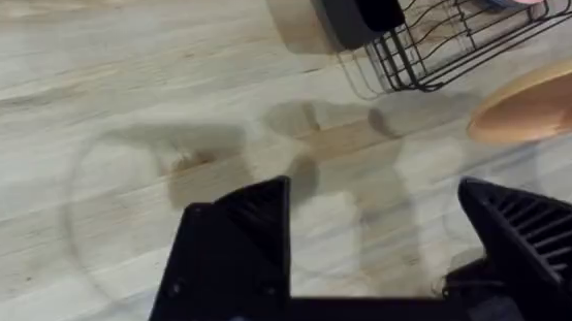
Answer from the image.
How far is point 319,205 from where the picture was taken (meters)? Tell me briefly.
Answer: The distance from the camera to point 319,205 is 0.564m.
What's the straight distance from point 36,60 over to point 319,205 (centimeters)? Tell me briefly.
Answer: The vector from point 36,60 to point 319,205 has a length of 41.4cm.
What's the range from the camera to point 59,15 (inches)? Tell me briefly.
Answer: The distance between the lens and point 59,15 is 18.6in.
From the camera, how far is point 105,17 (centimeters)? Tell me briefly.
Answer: Relative to the camera, point 105,17 sits at a depth of 48.7cm.
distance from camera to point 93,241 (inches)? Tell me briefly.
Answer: The camera is separated from point 93,241 by 18.6in.
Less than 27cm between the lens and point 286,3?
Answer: No.
